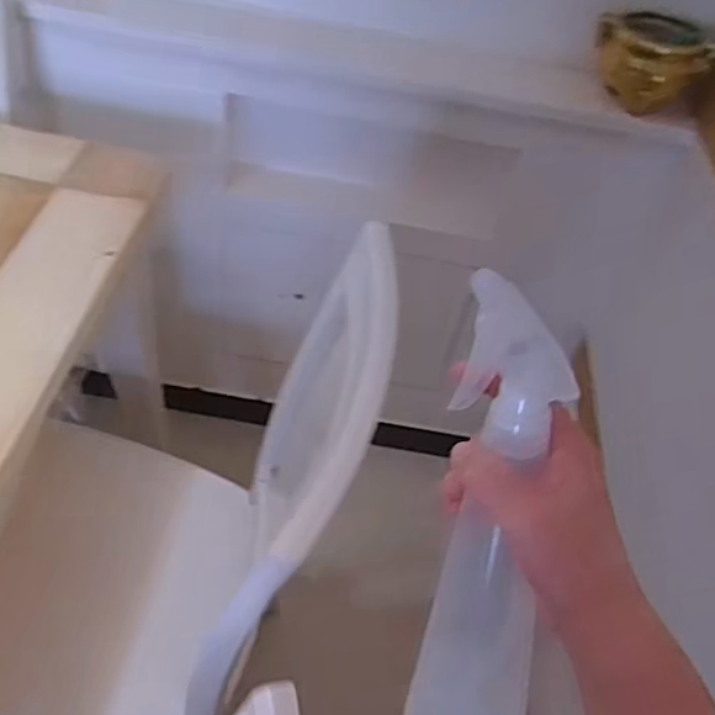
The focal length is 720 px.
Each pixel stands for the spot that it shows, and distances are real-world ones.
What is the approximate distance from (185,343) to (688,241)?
0.954 metres

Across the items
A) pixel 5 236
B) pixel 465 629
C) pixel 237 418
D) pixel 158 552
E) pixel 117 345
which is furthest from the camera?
pixel 237 418

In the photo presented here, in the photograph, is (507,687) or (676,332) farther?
(676,332)

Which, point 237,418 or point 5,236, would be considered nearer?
point 5,236

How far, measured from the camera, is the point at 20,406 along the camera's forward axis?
0.744m

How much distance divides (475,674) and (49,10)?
1180mm

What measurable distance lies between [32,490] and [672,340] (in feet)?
3.521

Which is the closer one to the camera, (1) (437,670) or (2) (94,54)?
(1) (437,670)

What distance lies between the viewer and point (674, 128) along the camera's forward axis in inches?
49.43

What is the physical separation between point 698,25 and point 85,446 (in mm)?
1131

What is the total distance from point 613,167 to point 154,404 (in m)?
0.989

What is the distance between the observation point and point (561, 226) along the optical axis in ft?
4.767

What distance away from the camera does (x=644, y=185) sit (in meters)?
1.313

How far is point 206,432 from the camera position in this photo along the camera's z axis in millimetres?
1515

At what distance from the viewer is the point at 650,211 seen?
4.309 feet

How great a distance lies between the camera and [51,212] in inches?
38.45

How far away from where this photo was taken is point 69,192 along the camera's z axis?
101.5cm

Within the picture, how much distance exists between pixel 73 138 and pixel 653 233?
3.395 feet

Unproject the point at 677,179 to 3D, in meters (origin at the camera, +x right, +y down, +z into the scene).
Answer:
(0.552, -0.307, 1.255)

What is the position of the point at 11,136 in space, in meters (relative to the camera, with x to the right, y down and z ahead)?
(-0.574, -0.367, 1.208)

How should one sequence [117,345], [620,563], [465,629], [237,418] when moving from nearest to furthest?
1. [620,563]
2. [465,629]
3. [117,345]
4. [237,418]

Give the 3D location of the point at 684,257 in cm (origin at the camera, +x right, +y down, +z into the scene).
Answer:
(56.4, -17.3, 125.1)

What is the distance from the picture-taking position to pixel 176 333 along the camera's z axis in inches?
56.41
